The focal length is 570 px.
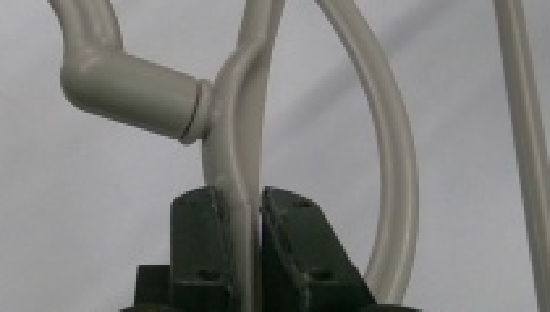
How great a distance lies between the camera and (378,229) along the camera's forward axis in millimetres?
278

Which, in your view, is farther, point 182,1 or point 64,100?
point 182,1

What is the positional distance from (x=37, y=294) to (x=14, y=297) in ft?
0.03

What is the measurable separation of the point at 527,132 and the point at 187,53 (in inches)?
7.53

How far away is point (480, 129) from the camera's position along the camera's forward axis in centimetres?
33.2

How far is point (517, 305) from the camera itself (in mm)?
274

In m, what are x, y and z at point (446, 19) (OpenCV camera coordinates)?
(0.103, -0.083, 0.379)

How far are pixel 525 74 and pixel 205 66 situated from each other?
7.23 inches

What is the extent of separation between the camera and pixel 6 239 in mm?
246

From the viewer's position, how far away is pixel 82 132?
287 millimetres

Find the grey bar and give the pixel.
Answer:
(247, 284)

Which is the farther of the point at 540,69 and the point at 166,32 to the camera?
the point at 540,69

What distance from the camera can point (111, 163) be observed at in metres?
0.28

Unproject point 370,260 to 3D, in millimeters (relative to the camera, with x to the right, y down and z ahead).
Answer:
(43, 49, 268)

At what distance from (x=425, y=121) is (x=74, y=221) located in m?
0.20

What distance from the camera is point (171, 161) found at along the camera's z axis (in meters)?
0.29

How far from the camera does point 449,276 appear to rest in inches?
10.91

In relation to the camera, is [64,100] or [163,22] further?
[163,22]
